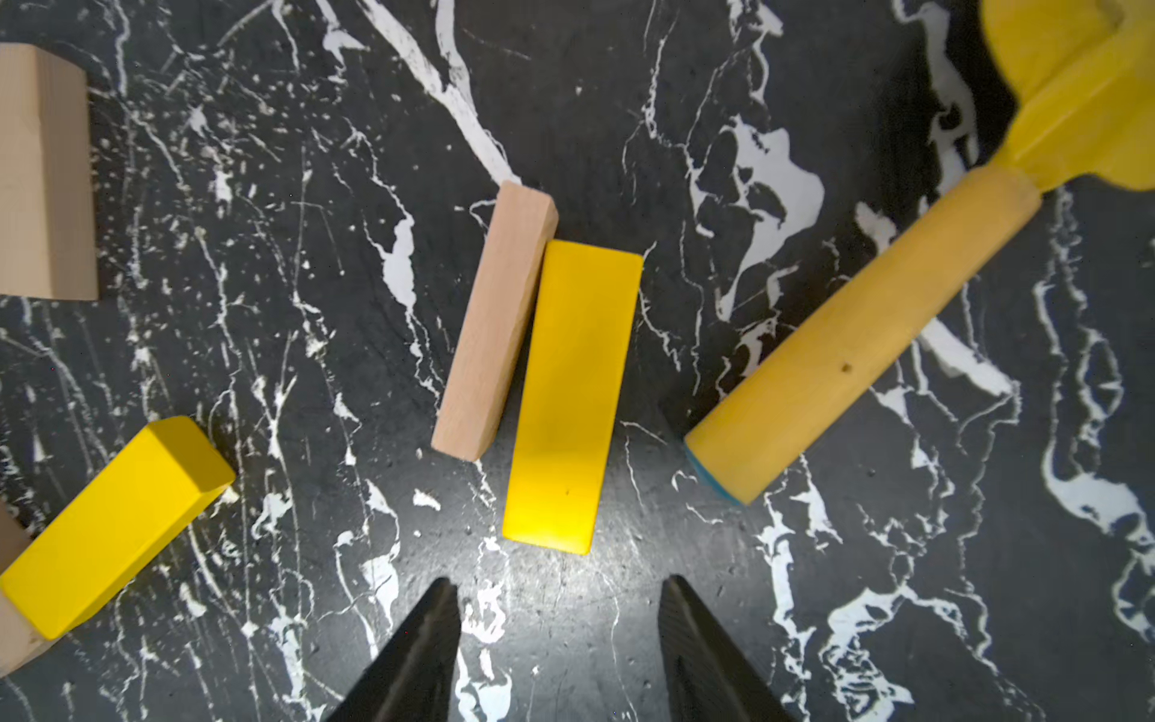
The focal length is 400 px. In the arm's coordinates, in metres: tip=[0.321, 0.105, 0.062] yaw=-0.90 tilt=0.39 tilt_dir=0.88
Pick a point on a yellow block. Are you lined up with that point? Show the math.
Yellow block: at (587, 296)
Spot straight below the gripper: (573, 525)
Error right in the image ~ 0.004 m
Error up in the image ~ 0.067 m
Image right, in the arm's axes = (cos(yaw), sin(yaw)) = (cos(-0.90), sin(-0.90)) = (0.622, -0.783)
Image up, in the arm's axes = (-sin(yaw), cos(yaw)) = (0.783, 0.622)
Move = error right * image right + error up * image up = 0.004 * (0.622, -0.783) + 0.067 * (0.783, 0.622) = (0.055, 0.039) m
New position = tip + move = (0.321, 0.105) + (0.055, 0.039) = (0.376, 0.144) m
Length of the move = sqrt(0.055**2 + 0.039**2) = 0.067 m
Lined up (within 0.02 m)? 0.067 >= 0.02, so no
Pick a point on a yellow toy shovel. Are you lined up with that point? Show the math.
Yellow toy shovel: at (824, 359)
Spot straight below the gripper: (573, 525)
Error right in the image ~ 0.067 m
Error up in the image ~ 0.052 m
Image right, in the arm's axes = (cos(yaw), sin(yaw)) = (cos(-0.90), sin(-0.90)) = (0.622, -0.783)
Image up, in the arm's axes = (-sin(yaw), cos(yaw)) = (0.783, 0.622)
Move = error right * image right + error up * image up = 0.067 * (0.622, -0.783) + 0.052 * (0.783, 0.622) = (0.082, -0.020) m
New position = tip + move = (0.321, 0.105) + (0.082, -0.020) = (0.403, 0.085) m
Length of the move = sqrt(0.082**2 + (-0.020)**2) = 0.084 m
Lined up (within 0.02 m)? 0.084 >= 0.02, so no
